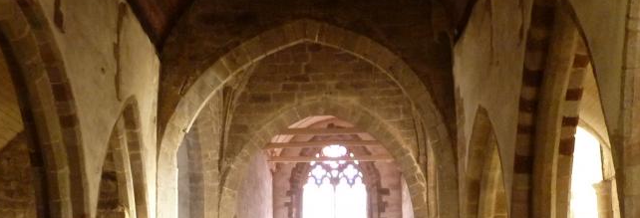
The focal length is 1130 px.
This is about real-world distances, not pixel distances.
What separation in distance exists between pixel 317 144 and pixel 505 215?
9.17 metres

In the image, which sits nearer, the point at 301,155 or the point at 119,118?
the point at 119,118

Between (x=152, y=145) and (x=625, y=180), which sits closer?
(x=625, y=180)

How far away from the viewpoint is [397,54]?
1190 centimetres

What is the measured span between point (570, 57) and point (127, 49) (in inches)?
173

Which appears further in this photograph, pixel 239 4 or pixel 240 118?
pixel 240 118

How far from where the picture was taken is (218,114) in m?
15.2

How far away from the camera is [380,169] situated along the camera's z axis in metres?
26.0

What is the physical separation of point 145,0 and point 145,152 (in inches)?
58.6

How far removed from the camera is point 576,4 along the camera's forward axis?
615 centimetres

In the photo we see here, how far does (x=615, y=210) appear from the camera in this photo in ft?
36.7

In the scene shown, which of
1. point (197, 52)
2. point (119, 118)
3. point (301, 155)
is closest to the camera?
point (119, 118)

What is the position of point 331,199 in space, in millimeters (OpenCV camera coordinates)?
(262, 2113, 26329)

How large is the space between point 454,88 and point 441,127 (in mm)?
448

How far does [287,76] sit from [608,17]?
380 inches

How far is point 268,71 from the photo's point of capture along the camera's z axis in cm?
1503

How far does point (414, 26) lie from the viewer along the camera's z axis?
472 inches

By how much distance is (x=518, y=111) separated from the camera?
797 centimetres

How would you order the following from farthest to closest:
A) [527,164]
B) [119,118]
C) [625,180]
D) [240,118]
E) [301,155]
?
[301,155], [240,118], [119,118], [527,164], [625,180]

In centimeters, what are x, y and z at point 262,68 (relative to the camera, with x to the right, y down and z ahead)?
(-76, -54, 1497)

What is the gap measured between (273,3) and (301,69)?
285cm

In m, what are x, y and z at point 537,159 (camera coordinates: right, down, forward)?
(1.53, 0.36, 8.04)

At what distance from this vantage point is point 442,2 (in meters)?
11.9
